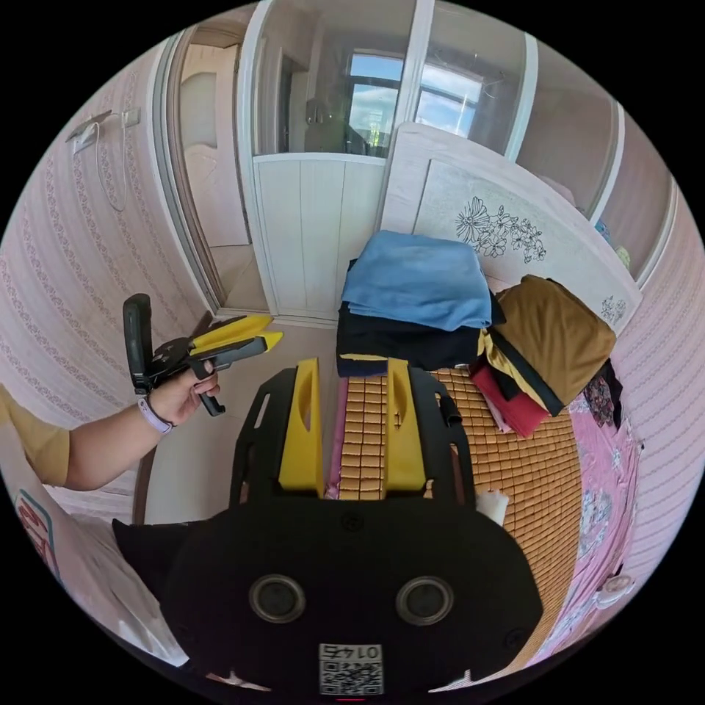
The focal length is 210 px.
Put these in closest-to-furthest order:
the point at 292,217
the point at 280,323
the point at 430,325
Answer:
the point at 430,325 < the point at 292,217 < the point at 280,323

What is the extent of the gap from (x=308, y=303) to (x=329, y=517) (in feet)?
3.731

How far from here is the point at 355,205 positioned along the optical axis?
620 mm

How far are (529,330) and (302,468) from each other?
538 mm

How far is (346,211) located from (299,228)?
207 mm

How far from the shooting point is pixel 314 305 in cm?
110.5

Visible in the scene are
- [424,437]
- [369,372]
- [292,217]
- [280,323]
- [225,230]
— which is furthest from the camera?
[225,230]

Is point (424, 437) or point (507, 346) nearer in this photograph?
point (424, 437)

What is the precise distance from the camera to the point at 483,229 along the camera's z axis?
553mm

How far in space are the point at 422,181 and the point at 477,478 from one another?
2.788 ft

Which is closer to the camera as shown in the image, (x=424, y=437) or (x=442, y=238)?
(x=424, y=437)

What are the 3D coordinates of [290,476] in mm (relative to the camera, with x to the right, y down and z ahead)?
(-21, 39, 60)

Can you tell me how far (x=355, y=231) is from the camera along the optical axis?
713 mm

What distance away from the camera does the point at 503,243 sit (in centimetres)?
56.7

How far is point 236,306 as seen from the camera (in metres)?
1.274

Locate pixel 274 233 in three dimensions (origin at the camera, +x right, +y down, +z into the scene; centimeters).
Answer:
(-34.0, -53.2, 73.6)

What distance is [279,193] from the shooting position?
22.99 inches

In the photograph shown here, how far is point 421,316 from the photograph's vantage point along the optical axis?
0.383 m

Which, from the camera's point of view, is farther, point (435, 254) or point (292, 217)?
point (292, 217)

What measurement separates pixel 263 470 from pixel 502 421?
59.0 cm

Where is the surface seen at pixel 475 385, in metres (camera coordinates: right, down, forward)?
(0.349, 0.076, 0.533)

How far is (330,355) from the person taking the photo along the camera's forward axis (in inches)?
44.62

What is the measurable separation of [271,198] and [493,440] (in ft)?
3.543
